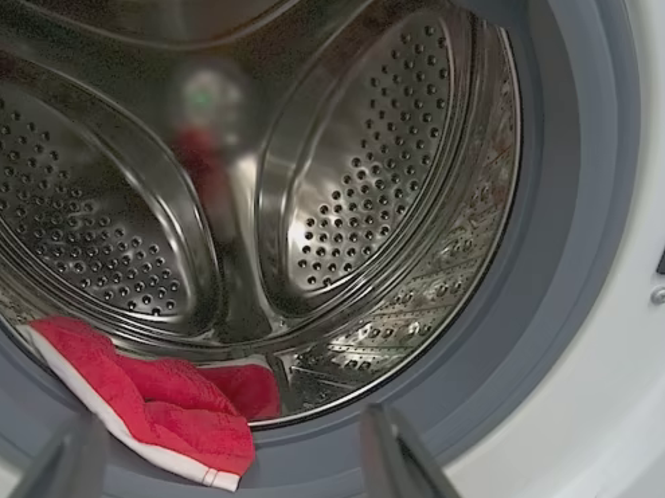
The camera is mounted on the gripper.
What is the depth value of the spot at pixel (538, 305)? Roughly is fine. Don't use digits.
Three hundred twenty-two millimetres.

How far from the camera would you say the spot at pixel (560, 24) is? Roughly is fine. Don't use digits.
Two hundred sixty-nine millimetres.

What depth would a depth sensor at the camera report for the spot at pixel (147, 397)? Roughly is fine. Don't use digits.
Three hundred fifty-nine millimetres.

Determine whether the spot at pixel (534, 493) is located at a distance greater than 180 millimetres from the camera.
Yes.

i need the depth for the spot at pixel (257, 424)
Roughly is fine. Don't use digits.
Three hundred eighty millimetres.

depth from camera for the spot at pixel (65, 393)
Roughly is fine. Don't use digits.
Three hundred thirty-two millimetres.

